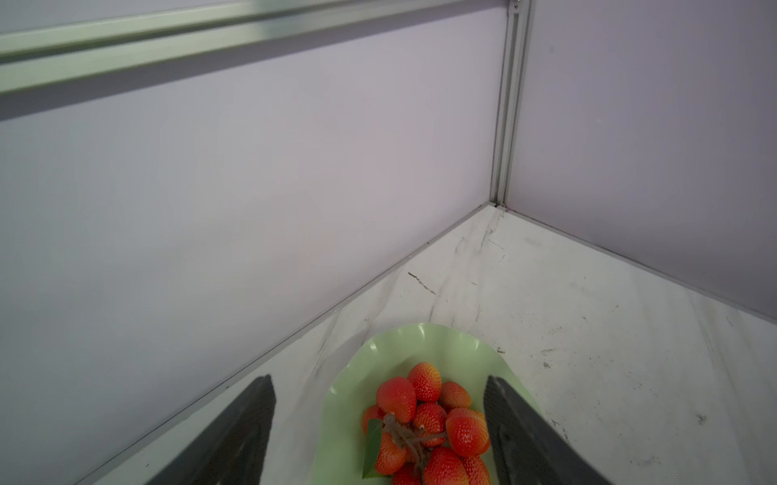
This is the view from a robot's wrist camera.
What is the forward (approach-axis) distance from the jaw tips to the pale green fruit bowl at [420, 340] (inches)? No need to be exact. 8 in
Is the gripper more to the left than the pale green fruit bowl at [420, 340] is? yes
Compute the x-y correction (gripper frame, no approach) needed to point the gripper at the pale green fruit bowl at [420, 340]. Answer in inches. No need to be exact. right by 2 in, down by 7 in
